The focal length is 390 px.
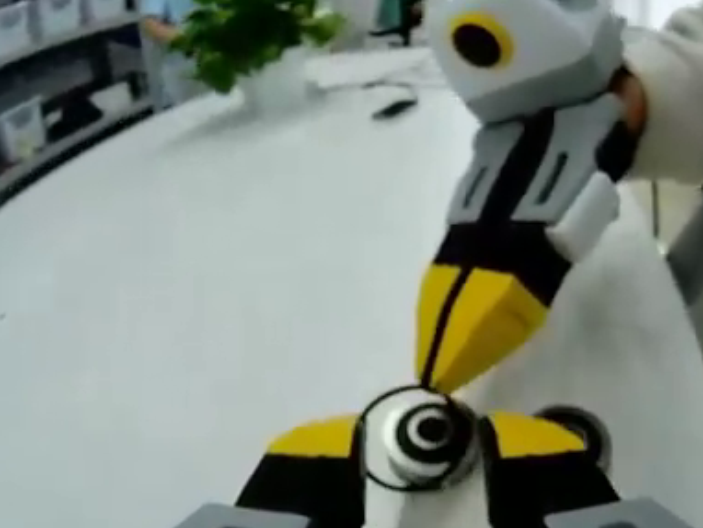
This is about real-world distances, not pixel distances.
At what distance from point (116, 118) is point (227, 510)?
2.52 metres

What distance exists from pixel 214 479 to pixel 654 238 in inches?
13.83

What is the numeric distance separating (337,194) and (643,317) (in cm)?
29.5

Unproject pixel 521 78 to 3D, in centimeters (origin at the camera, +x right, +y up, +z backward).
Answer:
(6.9, 7.7, -13.8)

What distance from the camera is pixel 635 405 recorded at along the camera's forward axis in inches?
5.90

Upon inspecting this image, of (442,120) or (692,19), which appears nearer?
(692,19)

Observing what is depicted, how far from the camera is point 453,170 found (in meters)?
0.40

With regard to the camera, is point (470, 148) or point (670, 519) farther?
point (470, 148)

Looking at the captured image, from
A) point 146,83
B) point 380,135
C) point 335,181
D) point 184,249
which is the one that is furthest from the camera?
point 146,83

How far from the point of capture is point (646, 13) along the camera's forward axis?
2.81 meters

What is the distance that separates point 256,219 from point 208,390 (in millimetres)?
195

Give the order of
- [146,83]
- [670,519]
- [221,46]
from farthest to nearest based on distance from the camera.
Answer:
1. [146,83]
2. [221,46]
3. [670,519]

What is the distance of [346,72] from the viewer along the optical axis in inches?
43.00

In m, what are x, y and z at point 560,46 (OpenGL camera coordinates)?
(0.077, 0.083, -0.116)

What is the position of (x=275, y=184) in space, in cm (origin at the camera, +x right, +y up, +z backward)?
(-8.7, 8.7, -42.9)

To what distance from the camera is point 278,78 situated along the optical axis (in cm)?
70.7

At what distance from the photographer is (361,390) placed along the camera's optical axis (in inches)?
7.74

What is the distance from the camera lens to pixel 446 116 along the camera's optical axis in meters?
0.57

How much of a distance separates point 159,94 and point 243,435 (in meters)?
2.49

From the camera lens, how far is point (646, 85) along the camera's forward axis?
0.14m

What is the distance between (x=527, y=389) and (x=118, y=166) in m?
0.75

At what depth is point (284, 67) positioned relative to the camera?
70.0cm

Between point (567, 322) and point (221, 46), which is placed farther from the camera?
point (221, 46)
